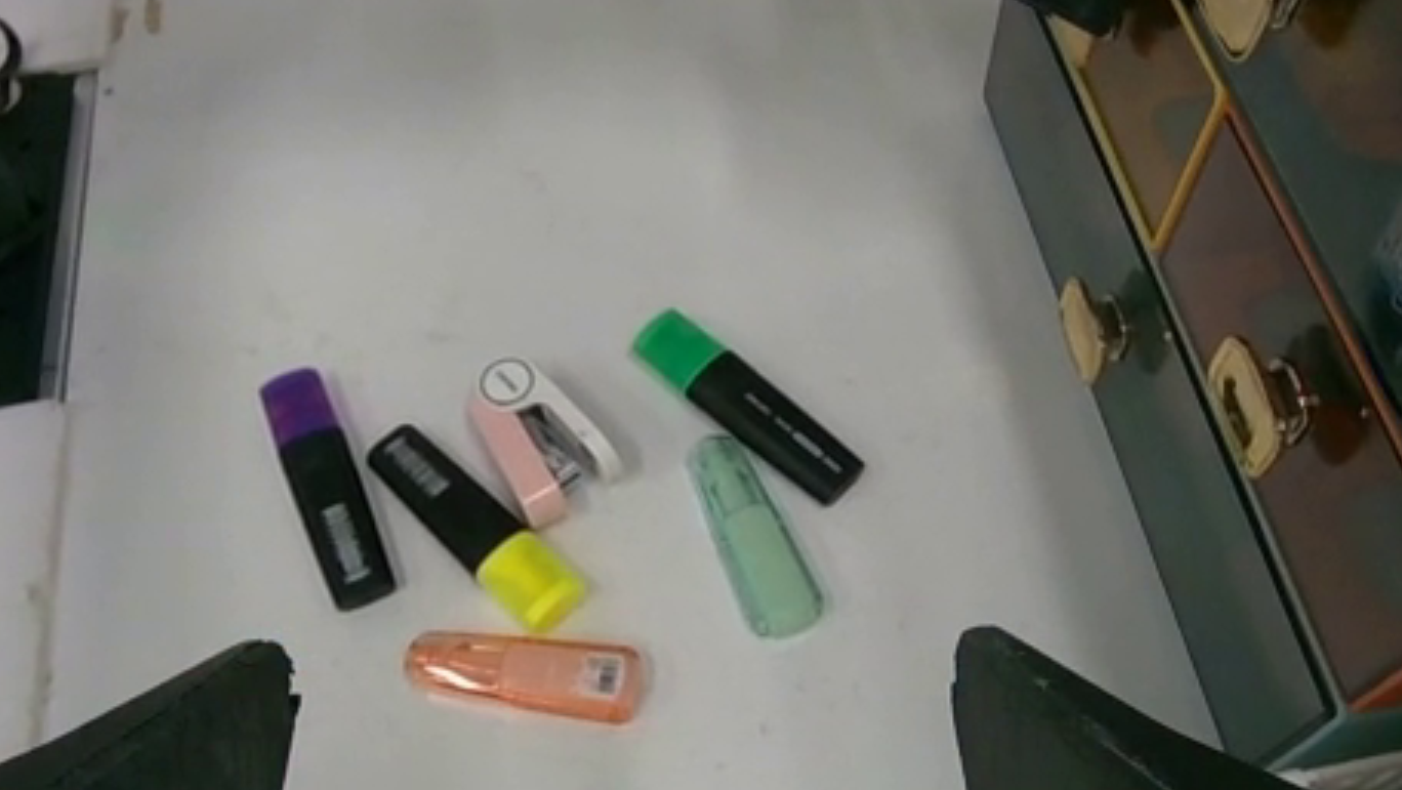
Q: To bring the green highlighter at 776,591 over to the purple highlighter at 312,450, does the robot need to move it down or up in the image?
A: up
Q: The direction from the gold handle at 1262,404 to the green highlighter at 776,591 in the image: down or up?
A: down
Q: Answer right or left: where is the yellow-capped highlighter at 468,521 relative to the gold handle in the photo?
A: left
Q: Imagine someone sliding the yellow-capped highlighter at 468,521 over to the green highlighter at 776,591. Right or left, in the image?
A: right
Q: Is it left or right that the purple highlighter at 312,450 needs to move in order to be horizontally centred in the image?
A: right
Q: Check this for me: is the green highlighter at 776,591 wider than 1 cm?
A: Yes.
